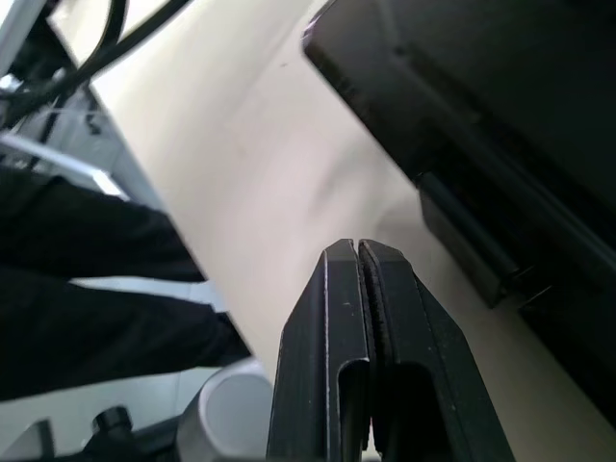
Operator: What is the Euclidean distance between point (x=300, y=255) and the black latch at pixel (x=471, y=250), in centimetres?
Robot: about 7 centimetres
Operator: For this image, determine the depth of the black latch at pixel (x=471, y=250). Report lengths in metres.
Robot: about 0.08 metres
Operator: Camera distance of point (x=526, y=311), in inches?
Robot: about 3 inches
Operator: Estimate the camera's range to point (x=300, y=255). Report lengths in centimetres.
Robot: about 14 centimetres
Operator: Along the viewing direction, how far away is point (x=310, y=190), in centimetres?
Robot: about 14 centimetres
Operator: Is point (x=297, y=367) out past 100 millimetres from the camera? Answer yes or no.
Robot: no
